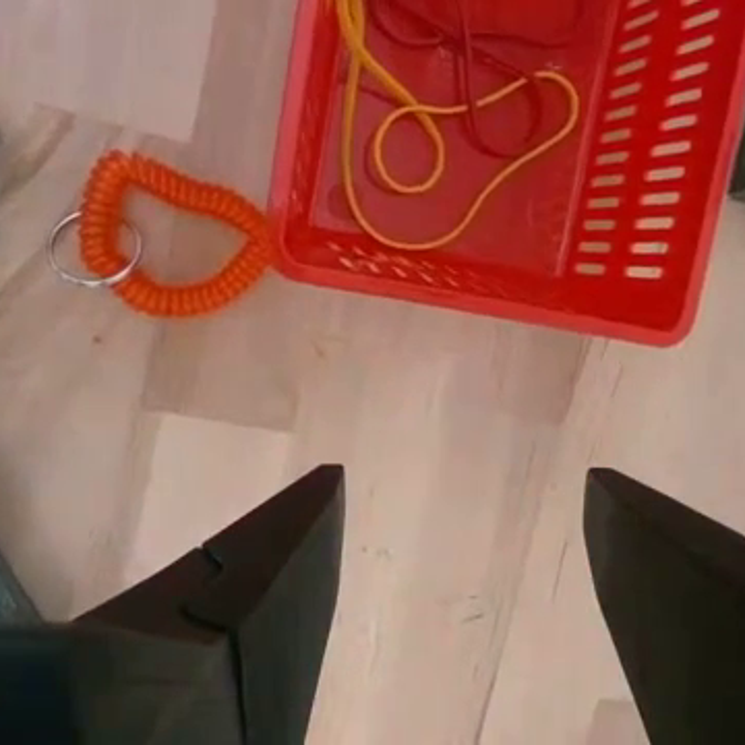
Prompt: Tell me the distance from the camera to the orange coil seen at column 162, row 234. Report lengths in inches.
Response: Approximately 7.7 in.

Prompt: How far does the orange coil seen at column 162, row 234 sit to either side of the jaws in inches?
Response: Close to 3.3 in left.

